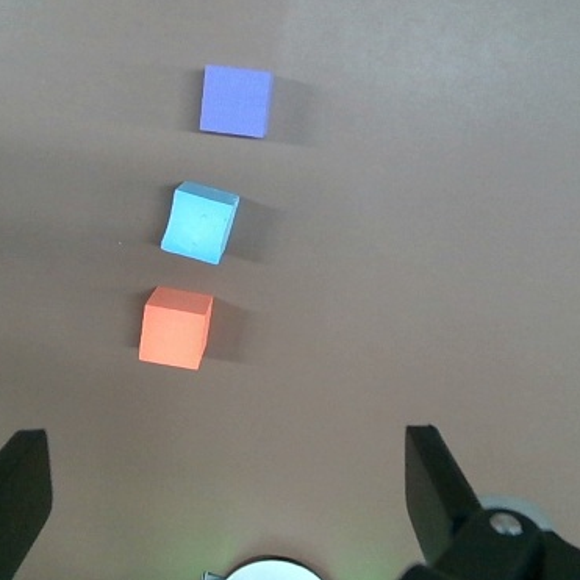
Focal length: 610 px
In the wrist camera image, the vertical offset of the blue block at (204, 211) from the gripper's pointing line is 0.017 m up.
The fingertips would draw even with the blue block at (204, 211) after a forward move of 0.428 m.
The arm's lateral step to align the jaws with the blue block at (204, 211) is 0.047 m to the left.
